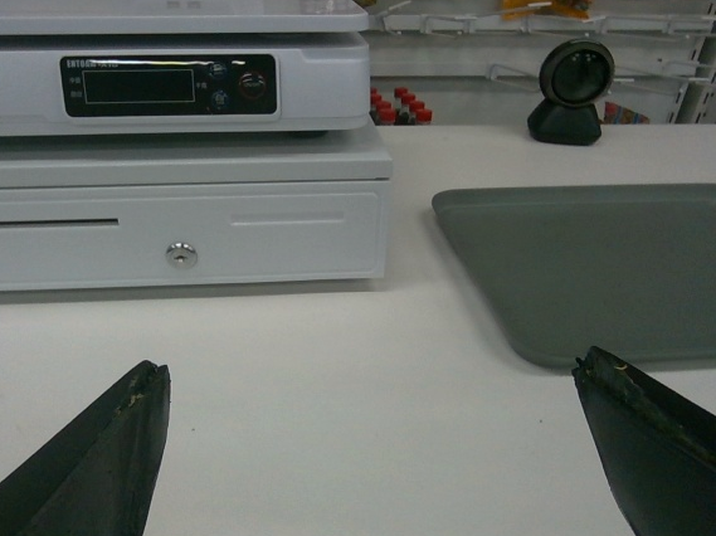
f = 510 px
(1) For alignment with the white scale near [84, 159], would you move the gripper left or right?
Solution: Left.
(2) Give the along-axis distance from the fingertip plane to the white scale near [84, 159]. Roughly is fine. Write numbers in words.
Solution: Twenty-six centimetres.
